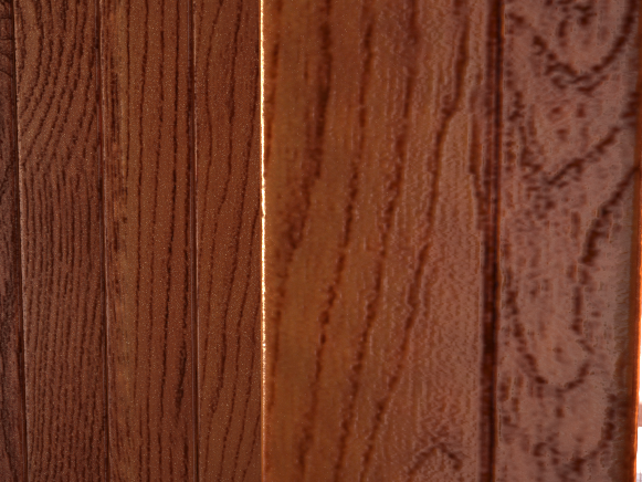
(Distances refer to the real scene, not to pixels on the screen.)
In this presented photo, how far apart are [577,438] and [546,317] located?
5 centimetres

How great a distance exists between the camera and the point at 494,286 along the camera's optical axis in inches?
15.2

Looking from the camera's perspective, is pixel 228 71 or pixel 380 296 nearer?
pixel 380 296

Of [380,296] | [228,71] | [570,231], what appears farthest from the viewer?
[228,71]

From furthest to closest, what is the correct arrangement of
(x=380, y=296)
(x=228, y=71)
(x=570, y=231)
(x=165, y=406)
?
1. (x=165, y=406)
2. (x=228, y=71)
3. (x=380, y=296)
4. (x=570, y=231)

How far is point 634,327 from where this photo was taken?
37cm

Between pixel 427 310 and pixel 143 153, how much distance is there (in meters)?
0.75

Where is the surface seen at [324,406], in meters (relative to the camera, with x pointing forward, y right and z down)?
(0.42, 0.00, 0.07)

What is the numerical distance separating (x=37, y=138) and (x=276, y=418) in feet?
2.65

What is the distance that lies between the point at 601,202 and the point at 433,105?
7cm

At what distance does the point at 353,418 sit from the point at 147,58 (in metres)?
0.75

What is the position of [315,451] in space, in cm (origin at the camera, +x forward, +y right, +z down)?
(42, 0, 9)

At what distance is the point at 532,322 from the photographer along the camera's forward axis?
0.38 metres

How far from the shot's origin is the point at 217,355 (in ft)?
3.60

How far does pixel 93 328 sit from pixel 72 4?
0.38 metres

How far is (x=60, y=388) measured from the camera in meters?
1.17

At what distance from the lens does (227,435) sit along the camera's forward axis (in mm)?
1105

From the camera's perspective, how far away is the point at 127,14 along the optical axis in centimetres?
108

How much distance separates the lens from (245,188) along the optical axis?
1.06 metres

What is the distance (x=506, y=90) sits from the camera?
38 cm

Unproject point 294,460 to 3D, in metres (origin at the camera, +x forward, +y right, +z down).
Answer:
(0.42, -0.01, 0.09)

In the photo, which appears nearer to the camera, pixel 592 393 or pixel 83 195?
pixel 592 393

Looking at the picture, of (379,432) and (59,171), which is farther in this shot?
(59,171)
